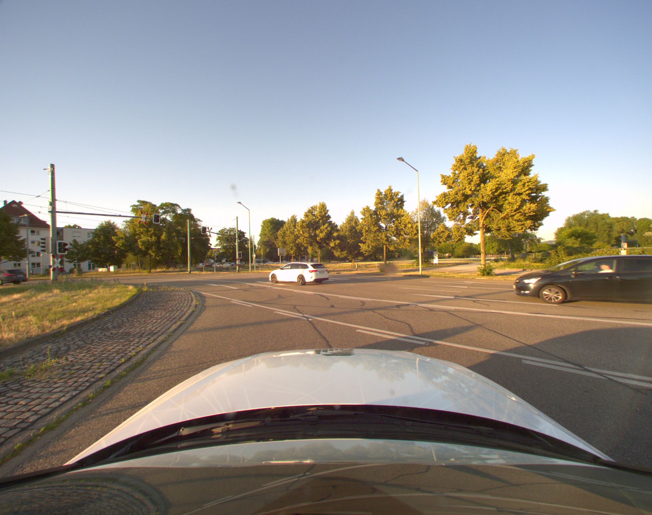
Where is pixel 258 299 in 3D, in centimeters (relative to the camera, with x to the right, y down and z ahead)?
(-286, 171, 971)

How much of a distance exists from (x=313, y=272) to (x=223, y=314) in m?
8.13

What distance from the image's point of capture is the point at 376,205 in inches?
1012

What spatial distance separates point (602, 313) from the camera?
6554mm

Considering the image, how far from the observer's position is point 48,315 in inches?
249

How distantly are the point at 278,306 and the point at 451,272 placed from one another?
1988 cm

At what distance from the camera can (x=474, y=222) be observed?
65.9 ft

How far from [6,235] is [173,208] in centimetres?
2059

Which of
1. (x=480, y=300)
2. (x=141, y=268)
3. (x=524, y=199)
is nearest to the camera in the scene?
(x=480, y=300)

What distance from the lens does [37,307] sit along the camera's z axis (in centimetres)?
761

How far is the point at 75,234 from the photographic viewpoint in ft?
222

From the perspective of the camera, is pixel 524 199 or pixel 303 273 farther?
pixel 524 199

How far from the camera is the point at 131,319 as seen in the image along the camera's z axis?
6152 millimetres

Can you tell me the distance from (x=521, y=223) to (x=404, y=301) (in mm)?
13255

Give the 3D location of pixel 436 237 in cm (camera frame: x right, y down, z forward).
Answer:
(917, -158, 2116)

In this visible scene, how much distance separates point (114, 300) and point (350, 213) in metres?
35.0

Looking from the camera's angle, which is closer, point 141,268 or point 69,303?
point 69,303

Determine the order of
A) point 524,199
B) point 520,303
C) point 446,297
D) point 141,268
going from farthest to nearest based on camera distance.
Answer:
point 141,268 → point 524,199 → point 446,297 → point 520,303

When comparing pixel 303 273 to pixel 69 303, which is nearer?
pixel 69 303

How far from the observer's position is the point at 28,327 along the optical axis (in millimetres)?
5024

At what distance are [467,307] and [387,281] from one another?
32.2 feet

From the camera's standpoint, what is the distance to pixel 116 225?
48.1 meters

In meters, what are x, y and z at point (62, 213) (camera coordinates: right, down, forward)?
(-19.84, -3.07, 18.03)
